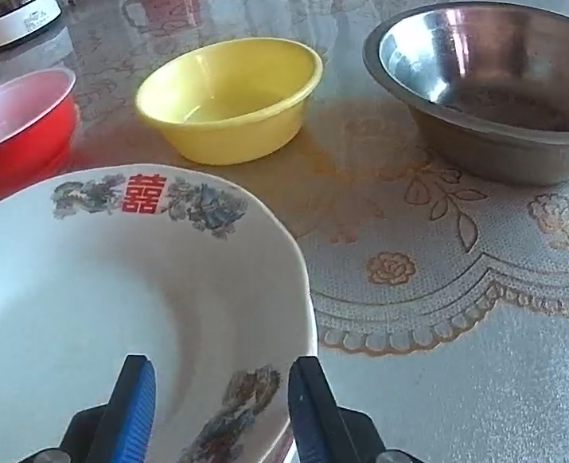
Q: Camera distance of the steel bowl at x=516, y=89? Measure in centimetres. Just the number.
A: 28.0
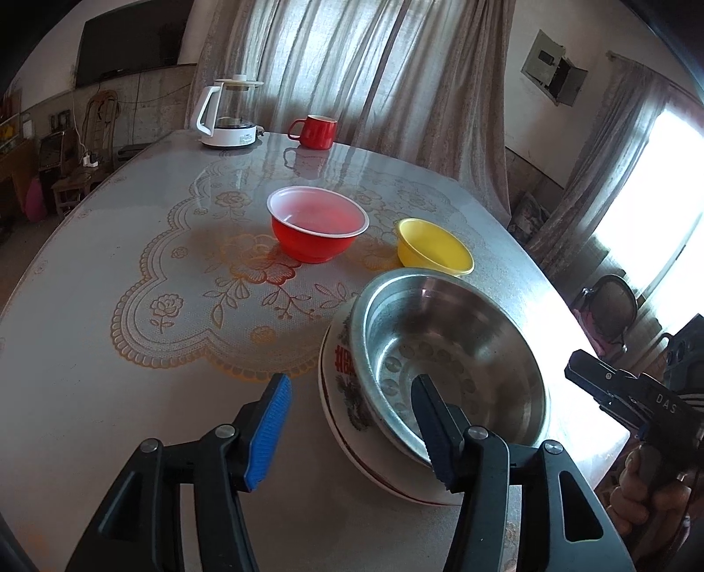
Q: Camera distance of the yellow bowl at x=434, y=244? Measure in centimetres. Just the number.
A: 38.1
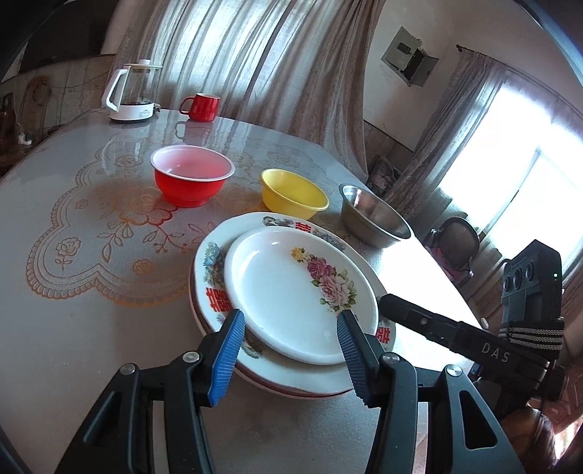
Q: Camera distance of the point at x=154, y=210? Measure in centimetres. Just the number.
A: 23.7
